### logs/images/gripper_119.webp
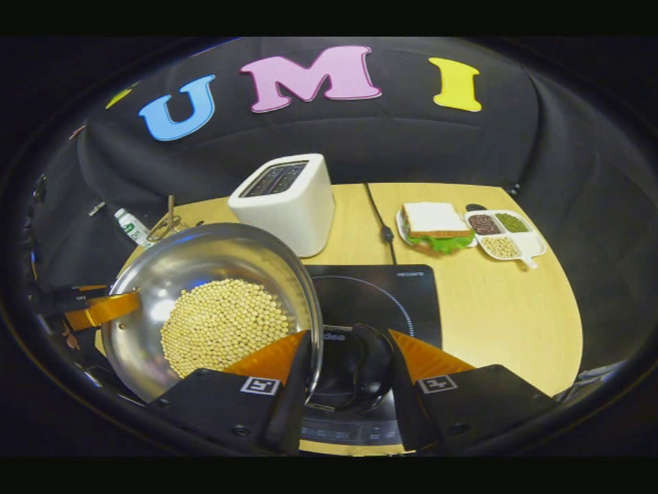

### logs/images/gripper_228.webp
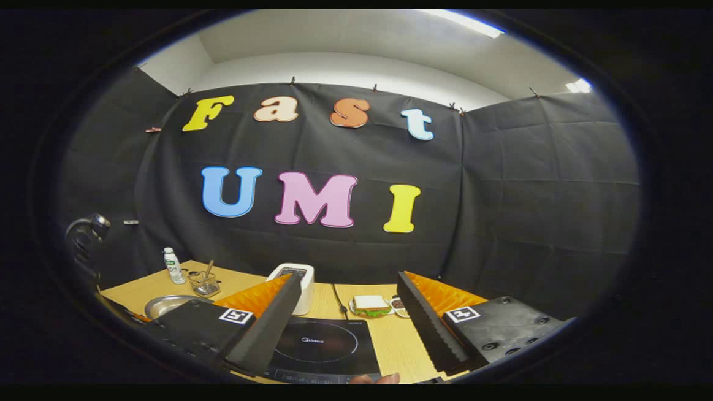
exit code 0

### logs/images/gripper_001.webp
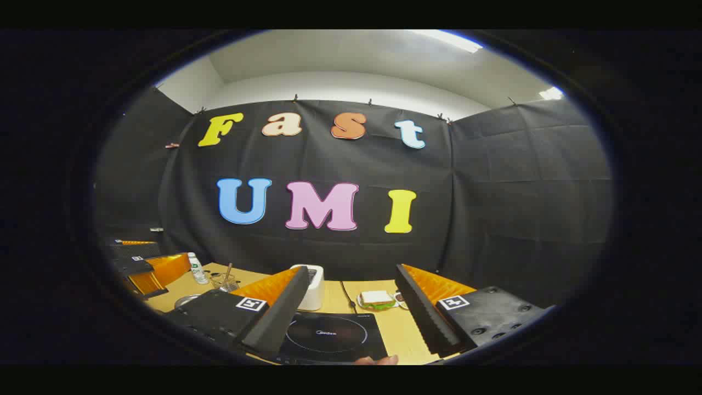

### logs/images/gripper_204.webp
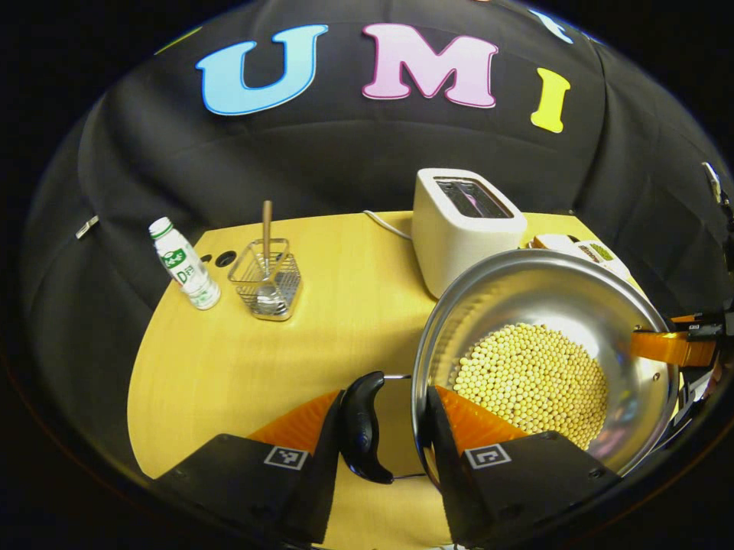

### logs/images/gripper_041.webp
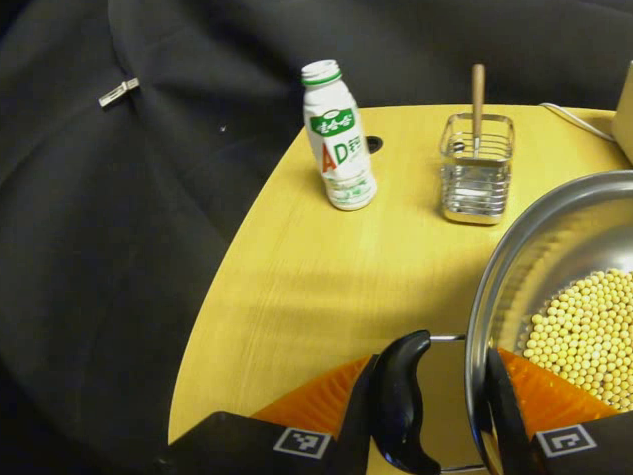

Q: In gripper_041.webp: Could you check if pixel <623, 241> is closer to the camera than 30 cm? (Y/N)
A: Y.
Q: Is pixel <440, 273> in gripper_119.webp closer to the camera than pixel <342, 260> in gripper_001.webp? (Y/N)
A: Y.
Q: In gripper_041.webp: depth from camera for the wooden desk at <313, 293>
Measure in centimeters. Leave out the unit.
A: 32.6
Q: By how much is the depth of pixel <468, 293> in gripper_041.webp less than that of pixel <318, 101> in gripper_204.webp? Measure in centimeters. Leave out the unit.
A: 16.9
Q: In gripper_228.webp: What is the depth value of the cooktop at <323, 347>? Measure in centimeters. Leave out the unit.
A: 29.1
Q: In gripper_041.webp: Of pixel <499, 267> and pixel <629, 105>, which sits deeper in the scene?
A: pixel <629, 105>
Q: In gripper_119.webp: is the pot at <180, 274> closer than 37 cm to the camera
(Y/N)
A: Y.
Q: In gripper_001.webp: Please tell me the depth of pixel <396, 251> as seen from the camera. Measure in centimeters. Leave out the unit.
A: 86.6
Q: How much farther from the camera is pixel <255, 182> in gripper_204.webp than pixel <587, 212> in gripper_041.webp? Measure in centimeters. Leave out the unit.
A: 44.5
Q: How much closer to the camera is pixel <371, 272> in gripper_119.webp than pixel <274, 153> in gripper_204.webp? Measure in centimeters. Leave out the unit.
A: 26.1
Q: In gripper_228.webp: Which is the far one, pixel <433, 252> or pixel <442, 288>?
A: pixel <433, 252>
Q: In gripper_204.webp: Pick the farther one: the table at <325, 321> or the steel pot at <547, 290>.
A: table
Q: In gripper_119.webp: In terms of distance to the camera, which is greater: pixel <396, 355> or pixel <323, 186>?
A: pixel <323, 186>
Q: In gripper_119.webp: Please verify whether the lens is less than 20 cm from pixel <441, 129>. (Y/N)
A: N.
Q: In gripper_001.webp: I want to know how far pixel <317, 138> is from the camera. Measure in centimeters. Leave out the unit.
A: 79.2
